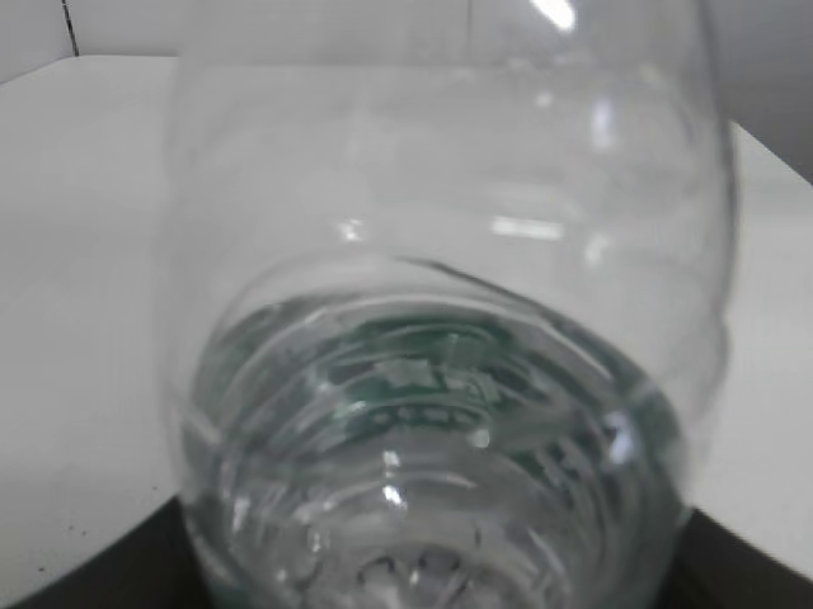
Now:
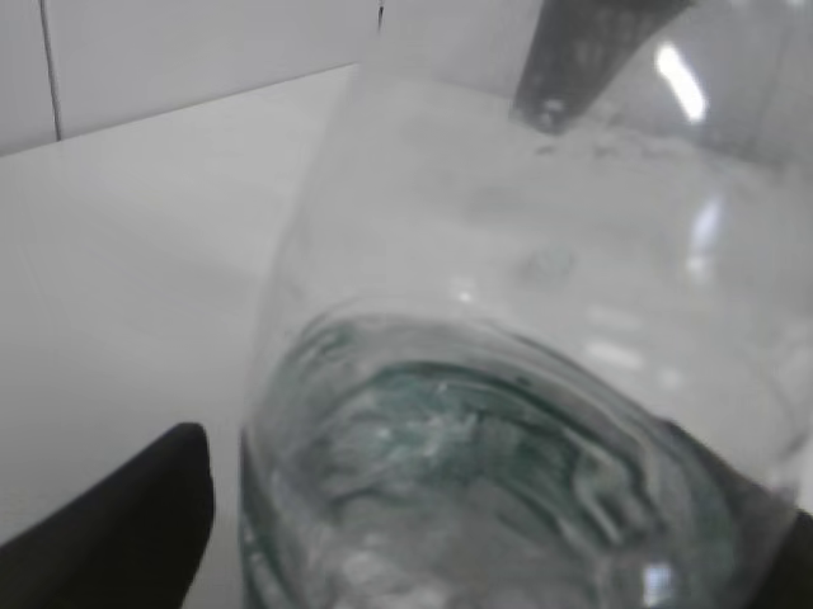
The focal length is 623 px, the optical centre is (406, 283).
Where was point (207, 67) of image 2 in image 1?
out of view
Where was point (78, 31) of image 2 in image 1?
out of view
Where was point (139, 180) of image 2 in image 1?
out of view
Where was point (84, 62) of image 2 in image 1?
out of view
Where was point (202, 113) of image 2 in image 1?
out of view
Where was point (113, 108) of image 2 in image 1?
out of view
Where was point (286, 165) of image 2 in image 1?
out of view
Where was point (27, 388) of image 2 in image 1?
out of view
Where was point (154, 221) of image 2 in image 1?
out of view
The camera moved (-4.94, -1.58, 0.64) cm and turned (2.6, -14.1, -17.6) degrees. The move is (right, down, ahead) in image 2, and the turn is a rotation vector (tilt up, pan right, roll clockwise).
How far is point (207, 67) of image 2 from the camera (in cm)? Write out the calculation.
Match in image 1: out of view, so can't triangulate
Depth by eye ≈ 38.5 cm
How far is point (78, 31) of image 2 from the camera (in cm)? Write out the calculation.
Match in image 1: out of view, so can't triangulate
Depth by eye ≈ 30.3 cm
